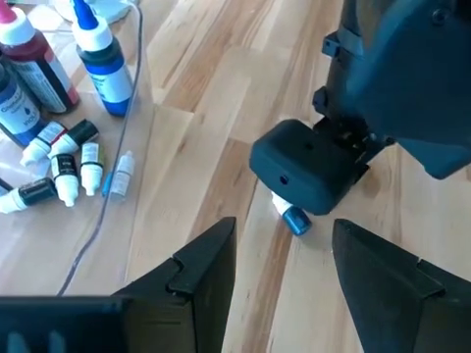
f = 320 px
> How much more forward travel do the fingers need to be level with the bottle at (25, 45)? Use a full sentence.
The bottle at (25, 45) lies ahead of the gripper tips, along the gripper axis, by 0.182 meters.
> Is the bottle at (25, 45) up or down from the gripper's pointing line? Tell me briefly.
It's up in the gripper's frame.
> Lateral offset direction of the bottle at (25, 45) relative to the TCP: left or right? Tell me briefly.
The bottle at (25, 45) lies to the gripper's left.
